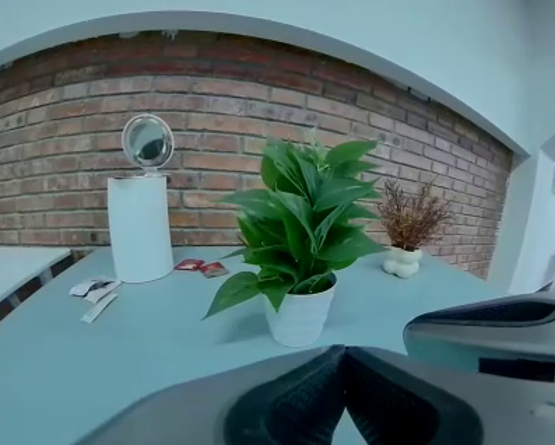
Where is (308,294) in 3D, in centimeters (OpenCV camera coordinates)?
(3.3, 8.3, 23.3)

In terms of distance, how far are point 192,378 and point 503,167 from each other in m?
1.696

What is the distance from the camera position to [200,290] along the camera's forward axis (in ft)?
1.354

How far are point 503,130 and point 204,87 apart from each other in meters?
1.308

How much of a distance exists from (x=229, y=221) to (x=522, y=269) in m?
1.766

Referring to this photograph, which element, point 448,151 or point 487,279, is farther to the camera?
point 487,279

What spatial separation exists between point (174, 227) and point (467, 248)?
140.9cm

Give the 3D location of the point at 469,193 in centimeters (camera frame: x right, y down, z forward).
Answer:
(97.8, -18.3, 81.1)

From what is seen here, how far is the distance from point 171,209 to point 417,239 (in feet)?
2.310

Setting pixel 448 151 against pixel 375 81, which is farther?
pixel 448 151

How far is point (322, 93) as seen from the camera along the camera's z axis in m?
0.647

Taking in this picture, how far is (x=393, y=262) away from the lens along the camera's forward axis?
484 millimetres

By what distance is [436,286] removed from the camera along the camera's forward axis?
1.354 feet

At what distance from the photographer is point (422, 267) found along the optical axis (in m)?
0.533

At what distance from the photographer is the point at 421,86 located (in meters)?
0.594

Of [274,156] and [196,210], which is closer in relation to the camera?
[274,156]

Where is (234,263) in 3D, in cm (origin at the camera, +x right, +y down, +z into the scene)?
(-11.2, 10.3, 54.6)

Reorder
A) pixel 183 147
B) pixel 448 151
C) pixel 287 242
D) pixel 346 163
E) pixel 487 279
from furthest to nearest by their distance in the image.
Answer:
pixel 487 279
pixel 448 151
pixel 183 147
pixel 346 163
pixel 287 242

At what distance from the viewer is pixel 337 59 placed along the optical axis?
0.626 m

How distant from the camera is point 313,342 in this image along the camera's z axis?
26.6 centimetres

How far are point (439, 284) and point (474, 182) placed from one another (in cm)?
82.9

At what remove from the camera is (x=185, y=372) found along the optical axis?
0.218 metres

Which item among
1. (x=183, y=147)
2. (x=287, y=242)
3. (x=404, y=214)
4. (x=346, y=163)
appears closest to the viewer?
(x=287, y=242)
